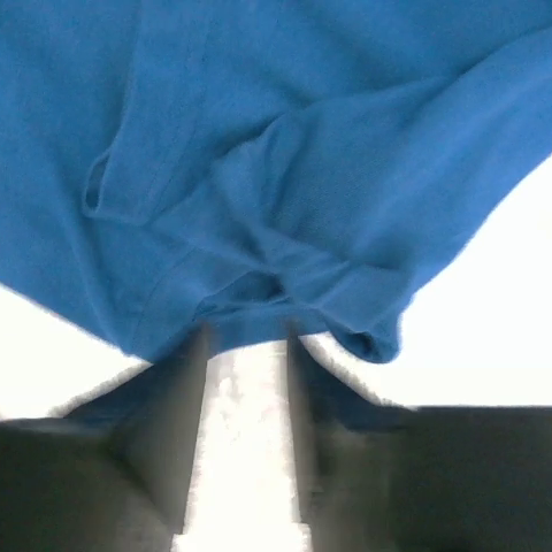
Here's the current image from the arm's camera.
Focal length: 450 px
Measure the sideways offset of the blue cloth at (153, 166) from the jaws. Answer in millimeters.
33 millimeters left
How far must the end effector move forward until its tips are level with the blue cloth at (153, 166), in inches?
~2.0 inches
